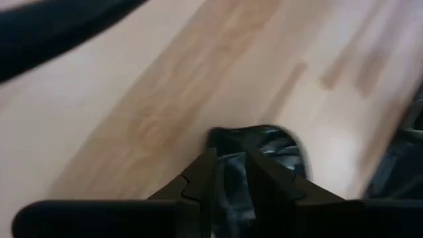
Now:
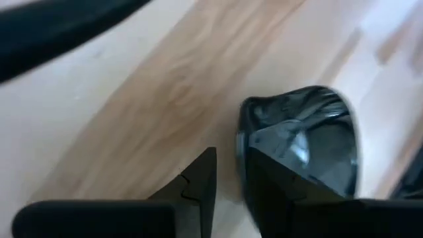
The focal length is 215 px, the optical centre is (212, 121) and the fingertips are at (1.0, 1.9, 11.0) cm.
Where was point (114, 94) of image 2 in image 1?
[91, 133]
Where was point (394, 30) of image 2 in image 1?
[336, 59]
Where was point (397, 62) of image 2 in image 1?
[343, 86]
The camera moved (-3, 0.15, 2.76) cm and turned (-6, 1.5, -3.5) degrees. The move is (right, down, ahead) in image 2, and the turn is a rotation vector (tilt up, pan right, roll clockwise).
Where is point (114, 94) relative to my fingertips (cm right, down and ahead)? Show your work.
Match in image 1: (91, 133)
Lens distortion: small
Corrected for the turn = (91, 133) rotated by (6, -1.5, 3.5) degrees = (83, 103)
Parallax in x = 83 - 114 = -31 px
Pixels from centre = 83 - 212 = -129 px
Depth = (focal length · move right - pixels from centre · move ahead) / parallax = (215 · (-3) - (-129) · 2.76) / (-31) = (-645 - (-356.04)) / (-31) = -288.96 / (-31) = 9.3 cm
Right of the camera = (x - centre x) · depth / focal length = (114 - 212) · 9.3 / 215 = -4.2 cm
Down from the camera = (y - centre y) · depth / focal length = (94 - 121) · 9.3 / 215 = -1.2 cm
From the fingertips = (right, down, depth) - fingertips = (-4.2, -1.2, 9.3) - (1.0, 1.9, 11.0) = (-5.2, -3.1, -1.7) cm
Would the fingertips close on that exact spot? no
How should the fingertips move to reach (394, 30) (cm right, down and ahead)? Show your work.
Match in image 1: (336, 59)
Lens distortion: small
Corrected for the turn = (336, 59) rotated by (6, -1.5, 3.5) degrees = (337, 43)
Parallax in x = 337 - 394 = -57 px
Pixels from centre = 337 - 212 = 125 px
Depth = (focal length · move right - pixels from centre · move ahead) / parallax = (215 · (-3) - 125 · 2.76) / (-57) = (-645 - 345) / (-57) = -990 / (-57) = 17.4 cm
Right of the camera ≈ 14.9 cm
Down from the camera ≈ -7.4 cm
From the fingertips = (right, down, depth) - fingertips = (14.9, -7.4, 17.4) - (1.0, 1.9, 11.0) = (13.9, -9.3, 6.4) cm
Would the fingertips close on that exact spot? no
